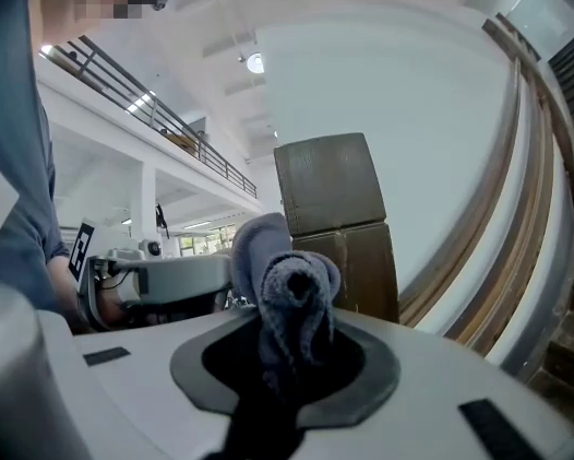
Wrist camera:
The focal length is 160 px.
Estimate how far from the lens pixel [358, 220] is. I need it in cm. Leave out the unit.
23
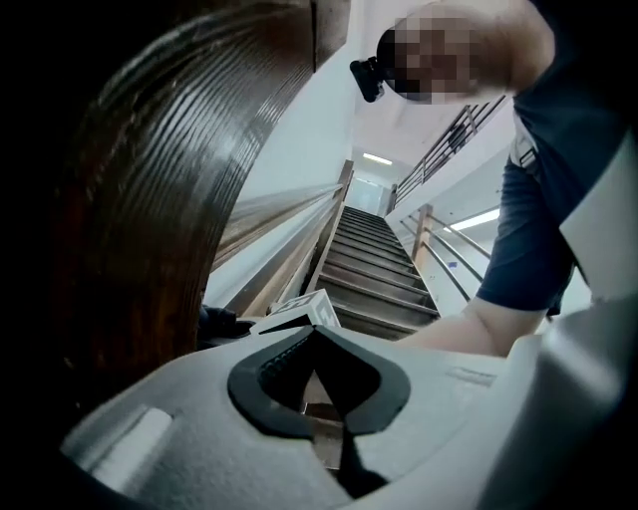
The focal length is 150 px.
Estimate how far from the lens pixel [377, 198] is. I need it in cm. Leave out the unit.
475
